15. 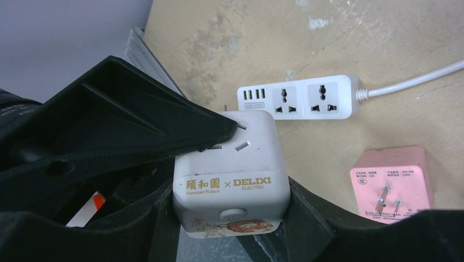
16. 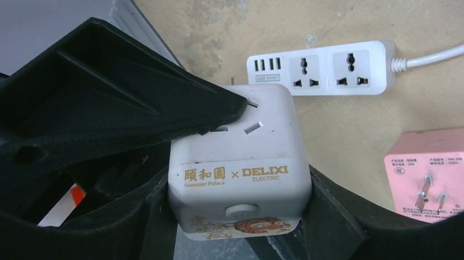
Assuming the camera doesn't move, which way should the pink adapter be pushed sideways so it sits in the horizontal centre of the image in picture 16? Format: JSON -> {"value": "left"}
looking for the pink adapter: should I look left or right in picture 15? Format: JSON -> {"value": "right"}
